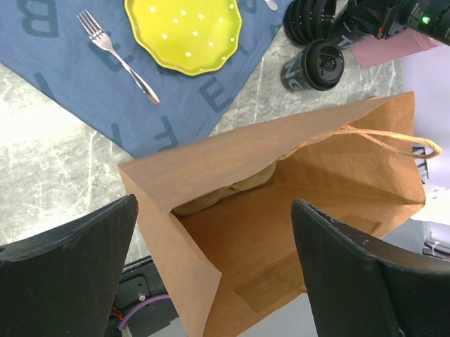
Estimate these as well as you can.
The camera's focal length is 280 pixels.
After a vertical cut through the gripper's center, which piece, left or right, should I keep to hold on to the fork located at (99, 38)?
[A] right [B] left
[B]
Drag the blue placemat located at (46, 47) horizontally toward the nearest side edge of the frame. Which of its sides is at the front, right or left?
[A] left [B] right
[A]
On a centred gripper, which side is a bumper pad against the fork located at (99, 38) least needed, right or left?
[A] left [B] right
[B]
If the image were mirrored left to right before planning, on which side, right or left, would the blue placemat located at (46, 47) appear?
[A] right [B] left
[A]
